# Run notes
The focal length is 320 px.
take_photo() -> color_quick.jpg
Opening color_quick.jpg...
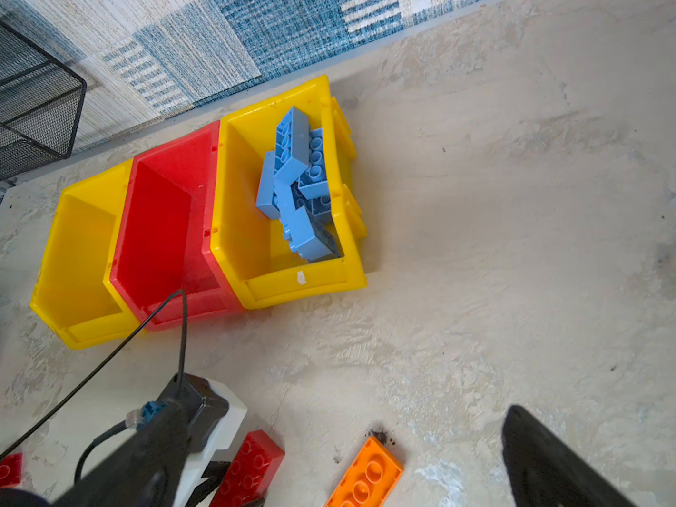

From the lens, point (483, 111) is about 31.4 centimeters away.
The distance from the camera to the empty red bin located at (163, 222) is 38.0 centimeters.
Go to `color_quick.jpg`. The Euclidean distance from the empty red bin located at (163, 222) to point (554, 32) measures 46.1 centimeters.
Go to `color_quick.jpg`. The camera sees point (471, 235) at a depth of 28.2 centimeters.
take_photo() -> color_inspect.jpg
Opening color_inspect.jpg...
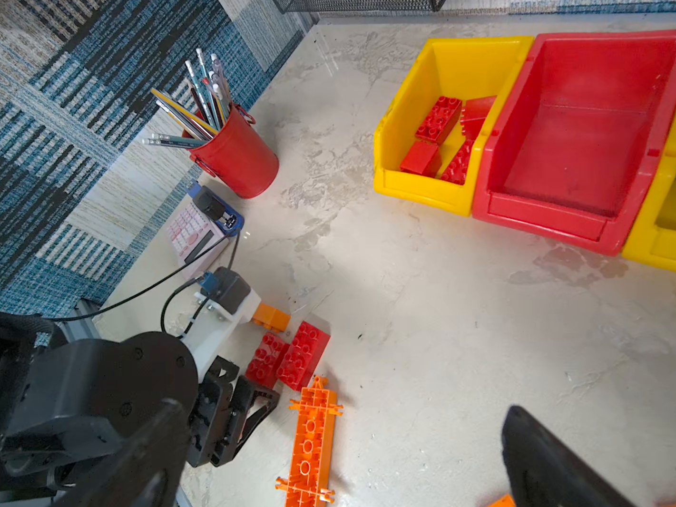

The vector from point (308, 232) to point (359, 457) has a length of 26.2 centimeters.
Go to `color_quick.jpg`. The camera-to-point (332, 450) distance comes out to 27.0 centimeters.
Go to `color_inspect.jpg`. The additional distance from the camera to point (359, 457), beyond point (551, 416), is 4.8 centimeters.
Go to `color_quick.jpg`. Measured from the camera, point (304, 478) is 27.2 centimeters away.
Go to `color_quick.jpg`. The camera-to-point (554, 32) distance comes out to 31.3 centimeters.
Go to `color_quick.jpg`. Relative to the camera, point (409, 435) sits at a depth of 25.2 centimeters.
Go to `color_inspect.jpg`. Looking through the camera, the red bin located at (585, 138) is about 33.4 centimeters away.
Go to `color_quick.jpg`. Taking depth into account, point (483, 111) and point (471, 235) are 12.4 centimeters apart.
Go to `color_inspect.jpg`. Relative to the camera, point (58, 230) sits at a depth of 56.6 centimeters.
